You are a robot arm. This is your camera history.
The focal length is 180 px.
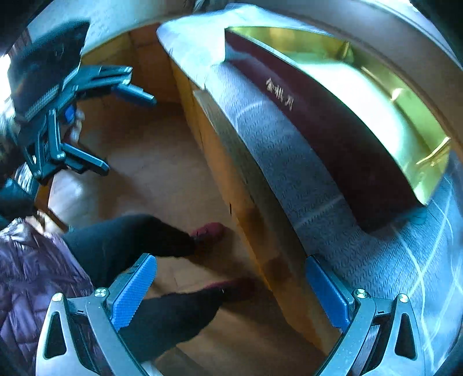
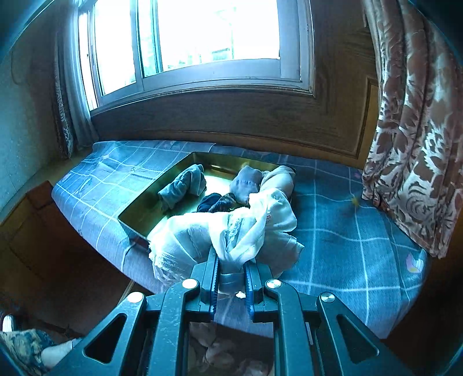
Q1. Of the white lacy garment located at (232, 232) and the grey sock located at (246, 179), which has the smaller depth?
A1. The white lacy garment.

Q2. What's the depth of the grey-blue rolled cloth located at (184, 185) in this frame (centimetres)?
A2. Approximately 34.7 centimetres.

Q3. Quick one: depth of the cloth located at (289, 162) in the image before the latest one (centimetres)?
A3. Approximately 11.2 centimetres.

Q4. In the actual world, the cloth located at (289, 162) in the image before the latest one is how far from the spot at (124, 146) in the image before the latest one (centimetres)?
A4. Approximately 122.2 centimetres.

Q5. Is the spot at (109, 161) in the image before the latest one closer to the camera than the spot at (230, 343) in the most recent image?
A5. No.

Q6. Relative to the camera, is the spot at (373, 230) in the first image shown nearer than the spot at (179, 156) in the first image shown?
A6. Yes.

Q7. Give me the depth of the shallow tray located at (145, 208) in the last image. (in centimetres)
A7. Approximately 32.1 centimetres.

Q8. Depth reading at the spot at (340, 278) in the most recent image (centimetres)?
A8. Approximately 20.6 centimetres.

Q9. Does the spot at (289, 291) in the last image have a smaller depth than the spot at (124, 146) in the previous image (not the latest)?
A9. Yes.

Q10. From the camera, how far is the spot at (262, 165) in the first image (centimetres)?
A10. Approximately 11.8 centimetres.

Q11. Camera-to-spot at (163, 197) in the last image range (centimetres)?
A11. Approximately 32.2 centimetres.

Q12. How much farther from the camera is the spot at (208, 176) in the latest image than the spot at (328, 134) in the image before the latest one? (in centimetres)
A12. 32.4 centimetres.

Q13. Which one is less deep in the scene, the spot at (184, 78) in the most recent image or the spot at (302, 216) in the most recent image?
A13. The spot at (302, 216) in the most recent image.

